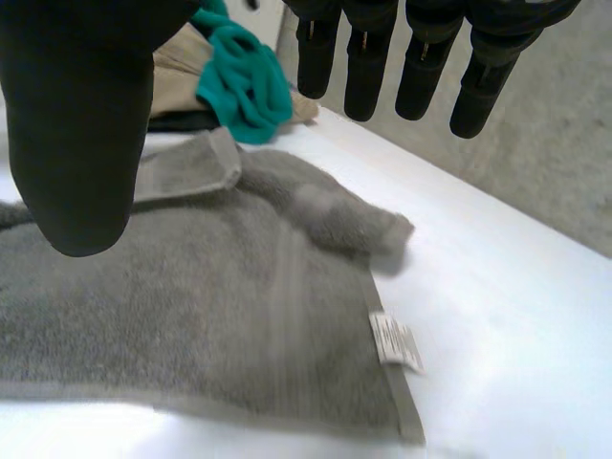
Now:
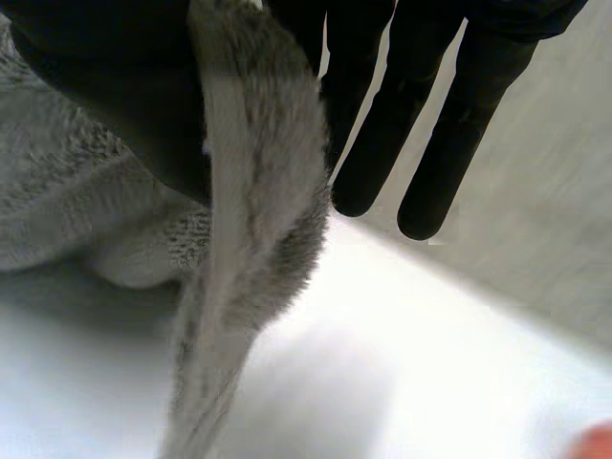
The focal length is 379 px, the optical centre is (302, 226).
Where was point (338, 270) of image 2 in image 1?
[497, 244]
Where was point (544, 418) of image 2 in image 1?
out of view
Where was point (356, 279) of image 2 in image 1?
[515, 255]
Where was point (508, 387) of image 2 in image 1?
out of view
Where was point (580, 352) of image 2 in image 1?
out of view
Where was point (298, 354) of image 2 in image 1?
[471, 315]
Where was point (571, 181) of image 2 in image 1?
out of view
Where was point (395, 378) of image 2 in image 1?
[571, 352]
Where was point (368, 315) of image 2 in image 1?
[534, 290]
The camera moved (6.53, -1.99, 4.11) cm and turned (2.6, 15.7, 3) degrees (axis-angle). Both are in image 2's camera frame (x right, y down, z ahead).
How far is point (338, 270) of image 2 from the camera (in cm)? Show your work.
In image 1: (497, 244)
Lens distortion: small
Without the rotation = (497, 244) rotated by (-2.6, -15.7, -3) degrees = (381, 252)
Parallax in x = 381 - 338 = 43 px
Pixels from centre = 381 - 302 = 79 px
Depth = (focal length * move right - pixels from centre * move ahead) / parallax = (379 * 6.53 - 79 * 4.11) / 43 = (2474.87 - 324.69) / 43 = 2150.18 / 43 = 50.0 cm
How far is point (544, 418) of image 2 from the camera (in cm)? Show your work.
In image 1: out of view, so can't triangulate
Estimated depth ≈ 37.4 cm
